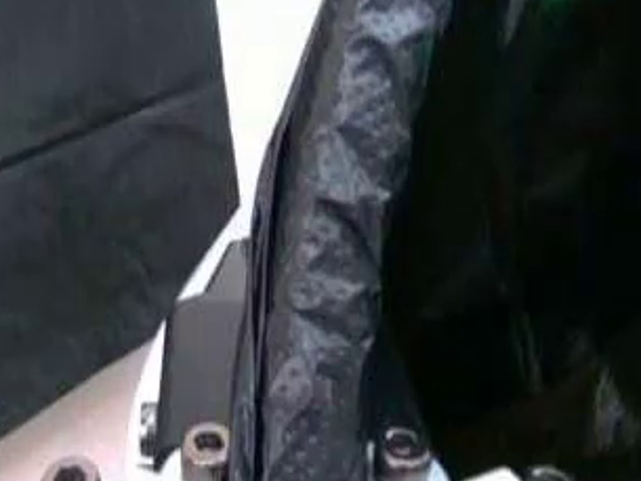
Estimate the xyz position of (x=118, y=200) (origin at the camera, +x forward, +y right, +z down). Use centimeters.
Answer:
(42.7, -13.0, -1.9)

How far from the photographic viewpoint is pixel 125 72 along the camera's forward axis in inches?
16.59

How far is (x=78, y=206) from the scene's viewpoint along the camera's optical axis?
40.3cm

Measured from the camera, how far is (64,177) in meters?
0.393

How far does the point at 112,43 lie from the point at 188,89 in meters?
0.066

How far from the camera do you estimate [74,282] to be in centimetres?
40.6

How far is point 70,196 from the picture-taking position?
1.305 ft

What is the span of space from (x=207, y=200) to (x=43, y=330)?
14.4 centimetres

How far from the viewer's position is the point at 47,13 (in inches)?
14.75

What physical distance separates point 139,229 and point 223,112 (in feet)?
0.313

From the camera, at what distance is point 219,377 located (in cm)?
10.8

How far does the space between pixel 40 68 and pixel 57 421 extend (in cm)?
17.3

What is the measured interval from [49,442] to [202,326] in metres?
0.359

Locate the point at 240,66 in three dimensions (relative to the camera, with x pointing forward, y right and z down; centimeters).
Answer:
(53.8, -6.4, -10.2)

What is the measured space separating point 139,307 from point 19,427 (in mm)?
101

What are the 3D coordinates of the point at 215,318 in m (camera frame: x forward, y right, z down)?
(0.115, -0.018, 0.010)

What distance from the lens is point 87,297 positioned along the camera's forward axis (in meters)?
0.414

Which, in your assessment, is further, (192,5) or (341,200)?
(192,5)

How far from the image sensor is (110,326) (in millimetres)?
431
